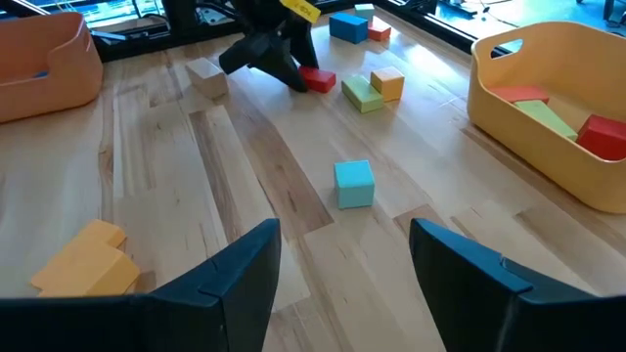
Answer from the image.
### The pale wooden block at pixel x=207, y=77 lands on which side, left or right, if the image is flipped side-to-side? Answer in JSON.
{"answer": "right"}

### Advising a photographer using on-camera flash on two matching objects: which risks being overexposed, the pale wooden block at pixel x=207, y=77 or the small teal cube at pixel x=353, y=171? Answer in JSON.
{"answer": "the small teal cube"}

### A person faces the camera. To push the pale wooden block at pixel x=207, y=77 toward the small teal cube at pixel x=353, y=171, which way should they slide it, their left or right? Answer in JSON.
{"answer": "left"}

